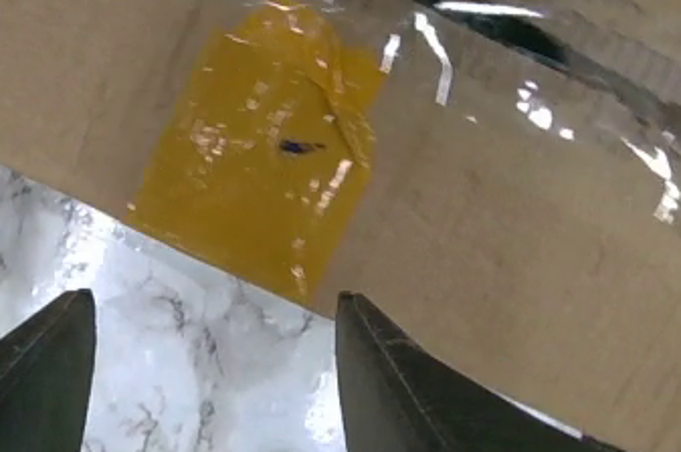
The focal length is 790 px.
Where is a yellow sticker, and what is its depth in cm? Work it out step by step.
Location: (255, 178)
Endpoints: (216, 263), (329, 22)
Apparent size = √((329 − 216)² + (263 − 22)²) = 266 px
Physical size ≈ 6.1 cm
Distance from the camera = focal length × physical size / apparent size = 790 × 6.1 / 266 = 18.1 cm
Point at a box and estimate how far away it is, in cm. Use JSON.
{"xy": [593, 229], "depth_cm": 19.0}
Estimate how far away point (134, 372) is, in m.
0.371
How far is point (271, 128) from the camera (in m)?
0.182
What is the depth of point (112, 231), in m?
0.364
